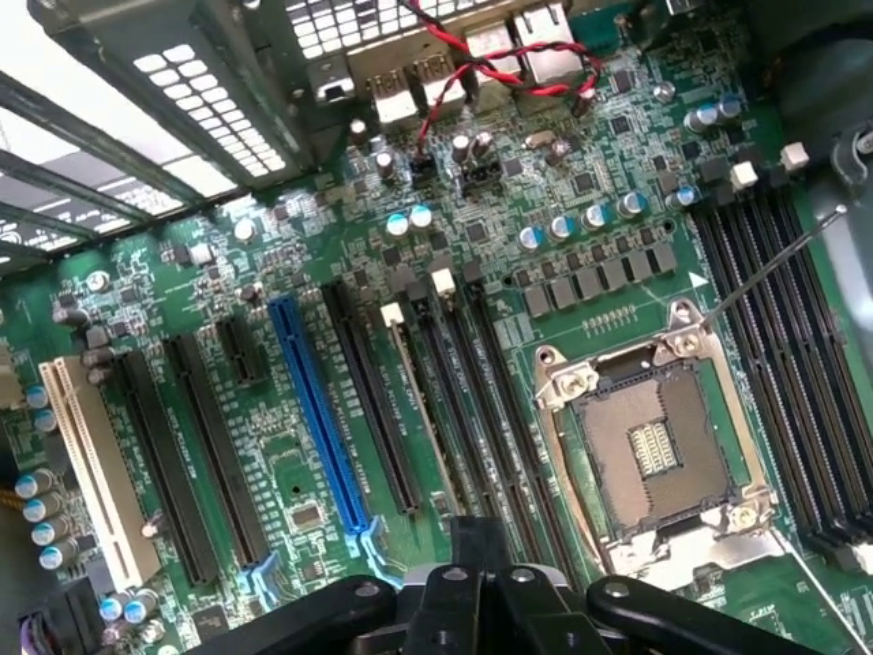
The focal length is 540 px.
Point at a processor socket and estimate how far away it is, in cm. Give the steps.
Location: (654, 450)
Edges: (619, 349), (695, 574)
Span in the image = √((695 − 619)² + (574 − 349)²) = 237 px
True span ≈ 8.8 cm
Depth = focal length × true span / span in the image = 540 × 8.8 / 237 = 20.1 cm
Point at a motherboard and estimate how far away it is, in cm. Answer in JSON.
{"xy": [340, 232], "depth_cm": 20.5}
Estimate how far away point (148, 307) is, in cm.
20.3
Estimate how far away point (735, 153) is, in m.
0.204
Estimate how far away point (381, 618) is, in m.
0.095
